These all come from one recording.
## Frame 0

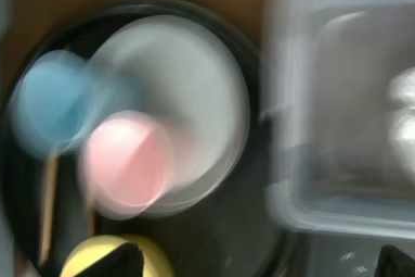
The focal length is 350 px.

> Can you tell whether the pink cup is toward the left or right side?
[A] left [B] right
A
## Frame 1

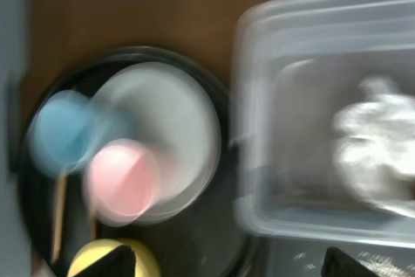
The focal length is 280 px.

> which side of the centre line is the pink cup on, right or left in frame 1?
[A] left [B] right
A
